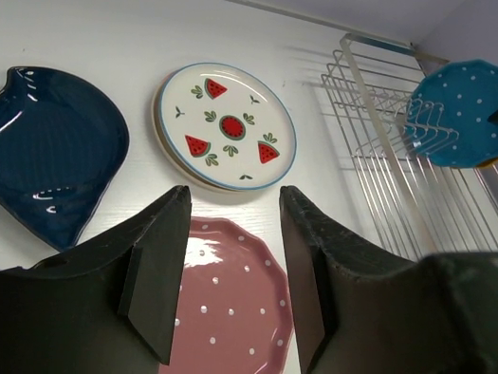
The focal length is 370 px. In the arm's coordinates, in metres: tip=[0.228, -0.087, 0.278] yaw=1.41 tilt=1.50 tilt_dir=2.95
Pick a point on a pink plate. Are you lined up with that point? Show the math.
Pink plate: pixel (233, 314)
Where the gripper would land if lowered straight down: (120, 313)
Error right in the image: about 0.117 m
Error up in the image: about 0.009 m
Image right, in the arm's axes = (cos(yaw), sin(yaw)) = (cos(1.41), sin(1.41)) = (0.160, 0.987)
Image up, in the arm's axes = (-sin(yaw), cos(yaw)) = (-0.987, 0.160)
Move = error right * image right + error up * image up = 0.117 * (0.160, 0.987) + 0.009 * (-0.987, 0.160) = (0.010, 0.117) m
New position = tip + move = (0.228, -0.087) + (0.010, 0.117) = (0.238, 0.030) m
Distance to move = sqrt(0.010^2 + 0.117^2) = 0.117 m
Lined up (within 0.02 m)? 0.117 >= 0.02, so no
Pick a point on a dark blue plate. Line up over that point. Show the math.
Dark blue plate: pixel (44, 146)
Where the gripper would land if lowered straight down: (120, 313)
Error right in the image: about -0.109 m
Error up in the image: about 0.148 m
Image right, in the arm's axes = (cos(yaw), sin(yaw)) = (cos(1.41), sin(1.41)) = (0.160, 0.987)
Image up, in the arm's axes = (-sin(yaw), cos(yaw)) = (-0.987, 0.160)
Move = error right * image right + error up * image up = -0.109 * (0.160, 0.987) + 0.148 * (-0.987, 0.160) = (-0.164, -0.084) m
New position = tip + move = (0.228, -0.087) + (-0.164, -0.084) = (0.064, -0.171) m
Distance to move = sqrt((-0.164)^2 + (-0.084)^2) = 0.184 m
Already lined up (within 0.02 m)? 0.184 >= 0.02, so no
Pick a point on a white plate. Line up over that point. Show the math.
White plate: pixel (225, 122)
Where the gripper would land if lowered straight down: (120, 313)
Error right in the image: about 0.092 m
Error up in the image: about 0.252 m
Image right, in the arm's axes = (cos(yaw), sin(yaw)) = (cos(1.41), sin(1.41)) = (0.160, 0.987)
Image up, in the arm's axes = (-sin(yaw), cos(yaw)) = (-0.987, 0.160)
Move = error right * image right + error up * image up = 0.092 * (0.160, 0.987) + 0.252 * (-0.987, 0.160) = (-0.234, 0.131) m
New position = tip + move = (0.228, -0.087) + (-0.234, 0.131) = (-0.006, 0.044) m
Distance to move = sqrt((-0.234)^2 + 0.131^2) = 0.268 m
Already lined up (within 0.02 m)? 0.268 >= 0.02, so no
